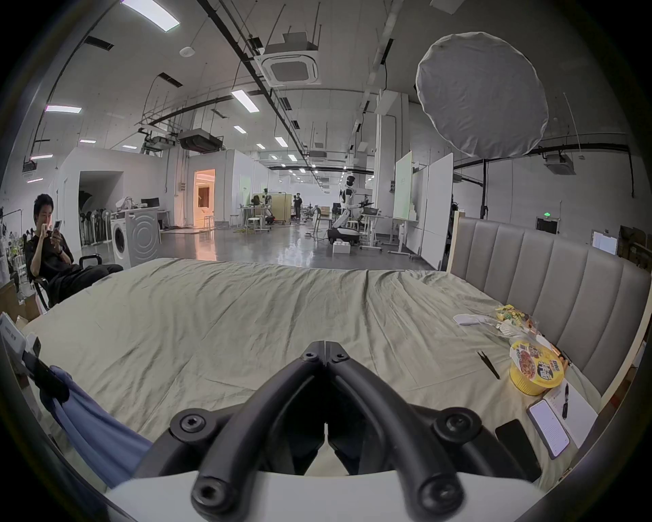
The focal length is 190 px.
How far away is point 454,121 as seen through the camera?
0.777 m

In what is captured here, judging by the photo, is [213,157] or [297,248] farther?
[213,157]

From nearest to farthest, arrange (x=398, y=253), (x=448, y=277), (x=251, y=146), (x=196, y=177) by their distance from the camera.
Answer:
(x=448, y=277)
(x=398, y=253)
(x=196, y=177)
(x=251, y=146)

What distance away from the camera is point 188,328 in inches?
16.46

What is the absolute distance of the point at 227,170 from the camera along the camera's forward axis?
19.682ft

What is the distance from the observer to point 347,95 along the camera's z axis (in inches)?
188.00

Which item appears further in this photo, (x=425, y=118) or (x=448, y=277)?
(x=425, y=118)

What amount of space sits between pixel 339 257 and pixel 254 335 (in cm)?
293.3

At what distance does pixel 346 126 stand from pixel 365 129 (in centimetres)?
91.2

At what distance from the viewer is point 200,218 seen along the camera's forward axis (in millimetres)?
6351

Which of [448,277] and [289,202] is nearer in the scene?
[448,277]

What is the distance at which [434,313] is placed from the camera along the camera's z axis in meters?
0.583

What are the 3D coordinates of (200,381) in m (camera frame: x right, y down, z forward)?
(-0.243, 0.233, 0.274)

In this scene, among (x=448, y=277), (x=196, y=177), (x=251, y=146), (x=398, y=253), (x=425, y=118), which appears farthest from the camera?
(x=251, y=146)

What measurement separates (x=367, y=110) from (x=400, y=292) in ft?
23.344

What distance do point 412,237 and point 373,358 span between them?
3896 millimetres

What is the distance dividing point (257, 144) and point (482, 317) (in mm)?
8640

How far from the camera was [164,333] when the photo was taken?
0.369 m

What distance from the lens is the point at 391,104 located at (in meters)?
3.253

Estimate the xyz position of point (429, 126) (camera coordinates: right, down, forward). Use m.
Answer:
(3.936, -5.155, 5.486)

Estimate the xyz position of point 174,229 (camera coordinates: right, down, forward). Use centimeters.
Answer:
(-559.3, -115.2, 558.2)

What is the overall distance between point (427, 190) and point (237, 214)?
20.232ft

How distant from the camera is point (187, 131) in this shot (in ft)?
14.420
